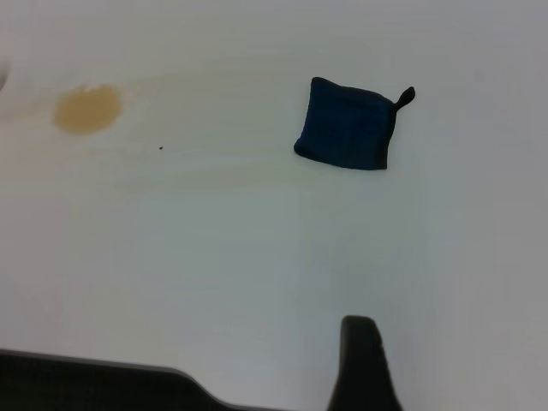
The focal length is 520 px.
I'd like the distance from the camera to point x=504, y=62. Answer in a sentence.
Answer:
From the viewpoint of this photo, point x=504, y=62 is 26.8in away.
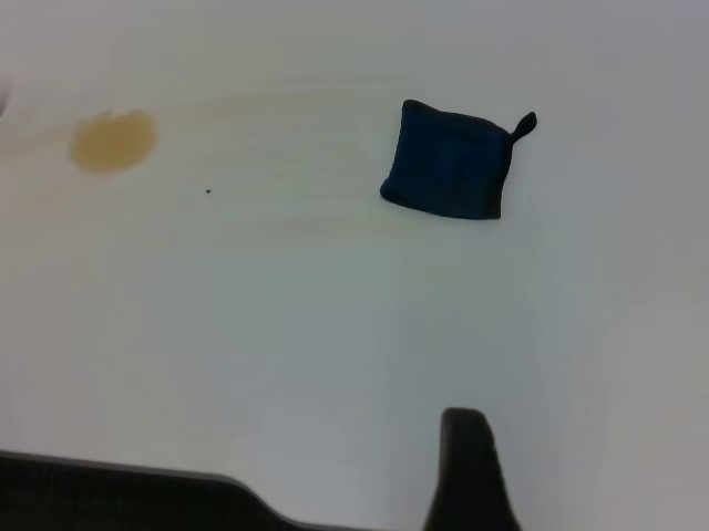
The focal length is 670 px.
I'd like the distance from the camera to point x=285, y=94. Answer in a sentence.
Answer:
From the viewpoint of this photo, point x=285, y=94 is 26.4in away.
